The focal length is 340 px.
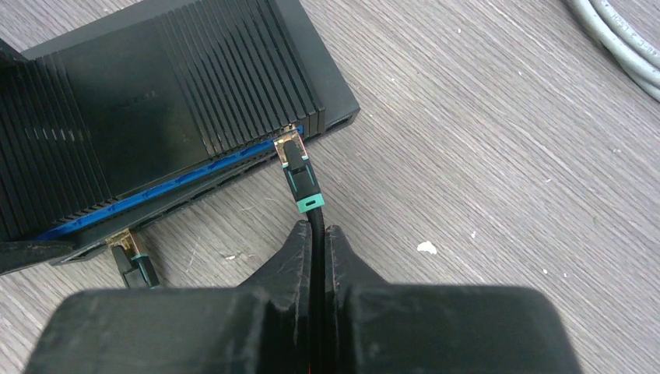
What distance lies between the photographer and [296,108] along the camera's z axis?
0.453 feet

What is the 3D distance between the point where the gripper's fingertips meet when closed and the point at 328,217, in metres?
0.032

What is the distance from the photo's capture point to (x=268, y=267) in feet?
0.308

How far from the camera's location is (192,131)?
0.134 meters

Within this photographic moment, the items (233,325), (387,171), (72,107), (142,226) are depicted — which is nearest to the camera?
(233,325)

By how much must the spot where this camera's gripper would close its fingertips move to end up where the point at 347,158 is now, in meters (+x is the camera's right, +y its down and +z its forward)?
(0.015, -0.036, 0.037)

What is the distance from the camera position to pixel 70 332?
0.032m

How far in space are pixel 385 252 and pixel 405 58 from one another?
4.43 inches

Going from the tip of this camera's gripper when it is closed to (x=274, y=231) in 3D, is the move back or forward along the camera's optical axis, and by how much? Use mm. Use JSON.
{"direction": "forward", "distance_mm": 29}

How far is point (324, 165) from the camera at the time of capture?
185 millimetres

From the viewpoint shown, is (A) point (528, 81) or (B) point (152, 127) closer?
(B) point (152, 127)

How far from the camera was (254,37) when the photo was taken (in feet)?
0.462

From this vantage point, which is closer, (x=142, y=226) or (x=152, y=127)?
(x=152, y=127)

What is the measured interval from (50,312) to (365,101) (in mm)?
196

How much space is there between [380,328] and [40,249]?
141 millimetres

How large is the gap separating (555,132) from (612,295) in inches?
3.81

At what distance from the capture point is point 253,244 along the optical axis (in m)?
0.176

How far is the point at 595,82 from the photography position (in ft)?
0.664

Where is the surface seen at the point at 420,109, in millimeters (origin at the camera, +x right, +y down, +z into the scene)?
(54, -47, 193)

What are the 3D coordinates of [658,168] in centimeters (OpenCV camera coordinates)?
(19.7, -1.3, 19.7)

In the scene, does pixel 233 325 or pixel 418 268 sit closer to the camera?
pixel 233 325

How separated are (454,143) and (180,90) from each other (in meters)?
0.144

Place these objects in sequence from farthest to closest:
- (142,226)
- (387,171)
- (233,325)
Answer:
1. (387,171)
2. (142,226)
3. (233,325)

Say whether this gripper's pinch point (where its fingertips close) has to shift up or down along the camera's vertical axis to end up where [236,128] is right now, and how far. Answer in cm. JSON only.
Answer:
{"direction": "up", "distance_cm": 4.3}

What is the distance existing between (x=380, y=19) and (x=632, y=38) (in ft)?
0.472

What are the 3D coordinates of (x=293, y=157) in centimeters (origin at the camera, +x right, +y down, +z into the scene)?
(-1.3, -1.4, 13.7)

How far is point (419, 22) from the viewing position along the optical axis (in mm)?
200
